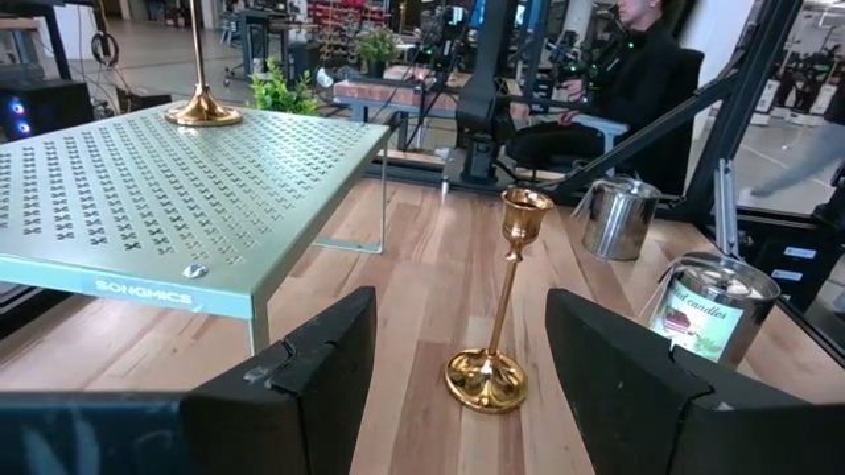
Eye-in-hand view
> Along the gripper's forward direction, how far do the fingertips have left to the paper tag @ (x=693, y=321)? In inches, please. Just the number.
8.6
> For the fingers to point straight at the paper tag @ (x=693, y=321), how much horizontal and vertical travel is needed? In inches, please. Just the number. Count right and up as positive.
(8.5, -5.1)
